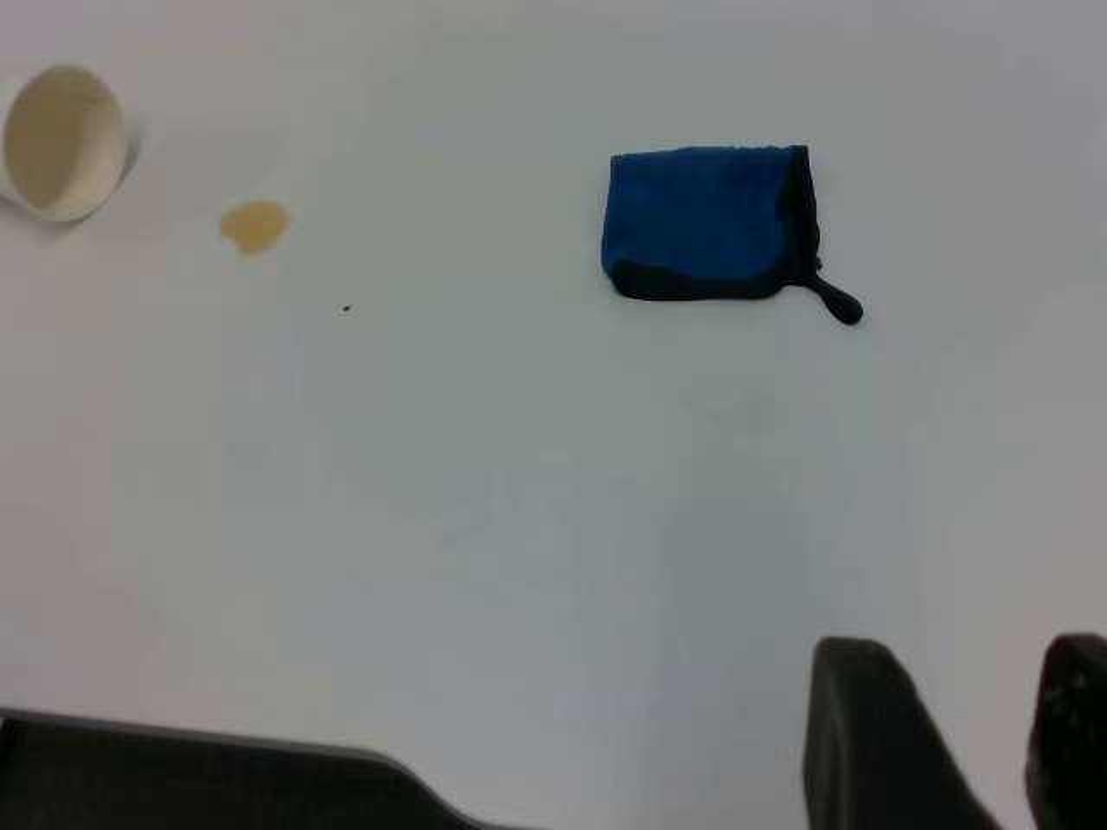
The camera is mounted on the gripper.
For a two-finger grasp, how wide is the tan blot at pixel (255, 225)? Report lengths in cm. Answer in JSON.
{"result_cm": 3.4}

